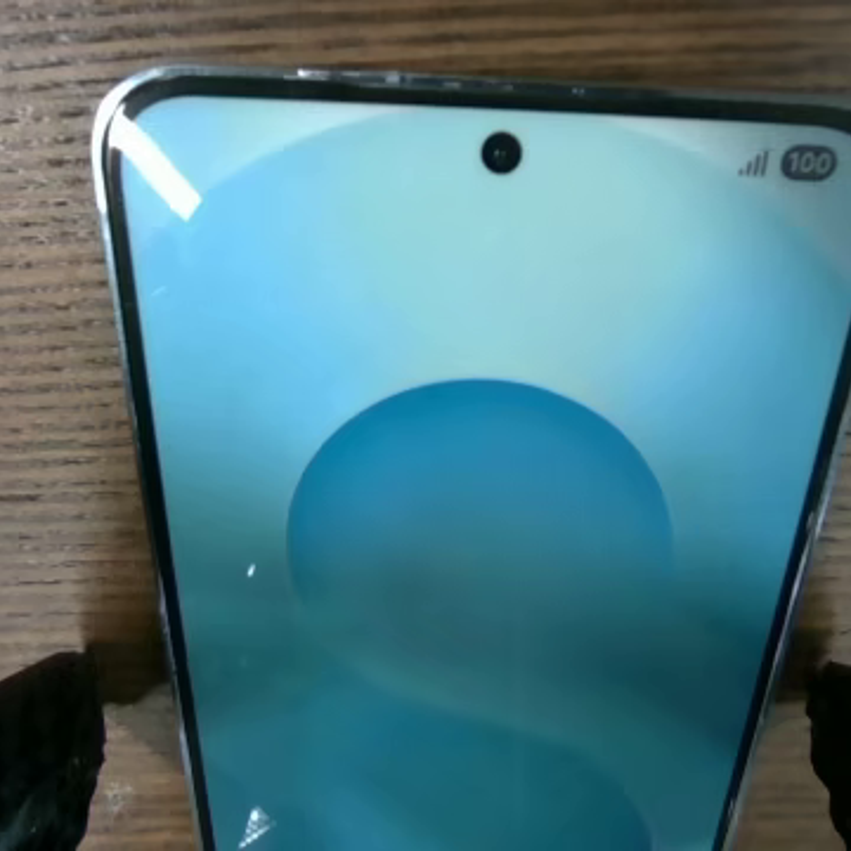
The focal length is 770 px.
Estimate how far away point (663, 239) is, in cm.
7.4
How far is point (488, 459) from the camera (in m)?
0.082
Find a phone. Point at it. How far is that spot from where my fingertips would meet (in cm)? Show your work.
Where the fingertips would meet: pixel (466, 699), depth: about 9.5 cm
Phone: pixel (497, 296), depth: about 7.6 cm
Ahead = object depth - fingertip depth = 7.6 - 9.5 = -1.9 cm
Right of the fingertips: about 0.3 cm
Down from the fingertips: about -4.7 cm
Total distance = sqrt(ahead^2 + right^2 + down^2) = sqrt((-1.9)^2 + 0.3^2 + (-4.7)^2) = 5.1 cm
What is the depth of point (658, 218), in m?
0.074
